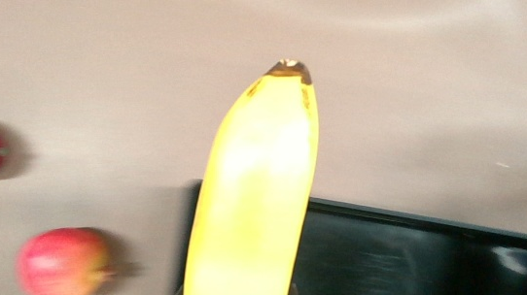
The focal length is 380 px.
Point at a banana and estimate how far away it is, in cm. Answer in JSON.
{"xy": [252, 204], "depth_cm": 11.6}
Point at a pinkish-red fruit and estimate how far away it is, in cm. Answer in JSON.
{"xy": [61, 262], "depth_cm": 35.8}
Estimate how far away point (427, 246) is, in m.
0.425
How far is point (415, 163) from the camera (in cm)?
42.8
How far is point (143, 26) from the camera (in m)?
0.430
